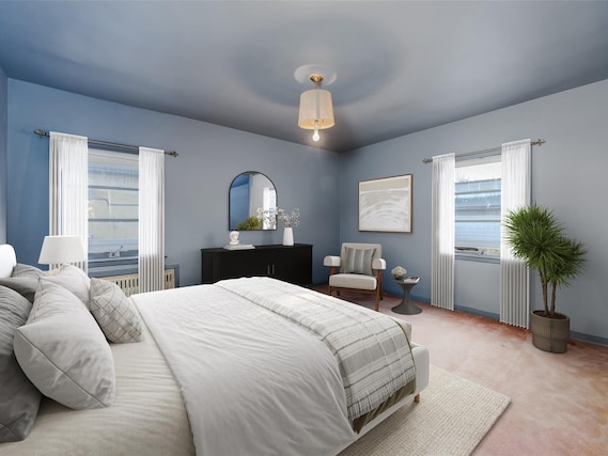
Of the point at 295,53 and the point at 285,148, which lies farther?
the point at 285,148

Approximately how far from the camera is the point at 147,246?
3.69m

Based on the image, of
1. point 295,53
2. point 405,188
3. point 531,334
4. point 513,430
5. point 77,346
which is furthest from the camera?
point 405,188

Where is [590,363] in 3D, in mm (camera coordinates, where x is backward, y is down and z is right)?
(-2622, 1240, 2622)

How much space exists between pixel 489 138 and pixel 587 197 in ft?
4.15

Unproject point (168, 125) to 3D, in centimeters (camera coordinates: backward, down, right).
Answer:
(-391, -139, -183)

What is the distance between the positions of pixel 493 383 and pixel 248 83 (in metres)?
3.53

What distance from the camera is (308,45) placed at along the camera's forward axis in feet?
7.70

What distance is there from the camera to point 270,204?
4.97 metres

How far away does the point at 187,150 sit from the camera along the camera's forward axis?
4.07 m

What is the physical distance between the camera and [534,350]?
9.46 ft

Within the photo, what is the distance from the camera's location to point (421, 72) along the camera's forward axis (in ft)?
9.09

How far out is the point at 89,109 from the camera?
3.38 metres

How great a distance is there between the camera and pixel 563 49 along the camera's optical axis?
2.41 m

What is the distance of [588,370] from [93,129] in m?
5.59

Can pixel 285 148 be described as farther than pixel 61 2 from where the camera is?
Yes

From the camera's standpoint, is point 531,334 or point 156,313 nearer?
point 156,313

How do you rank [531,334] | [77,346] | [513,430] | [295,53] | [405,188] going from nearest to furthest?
[77,346] < [513,430] < [295,53] < [531,334] < [405,188]

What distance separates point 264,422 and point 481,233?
12.8 feet

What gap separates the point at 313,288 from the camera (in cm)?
530

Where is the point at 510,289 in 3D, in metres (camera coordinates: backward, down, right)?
(-3.57, 0.77, 2.57)

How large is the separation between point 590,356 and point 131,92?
215 inches

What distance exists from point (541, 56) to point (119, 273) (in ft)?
16.2
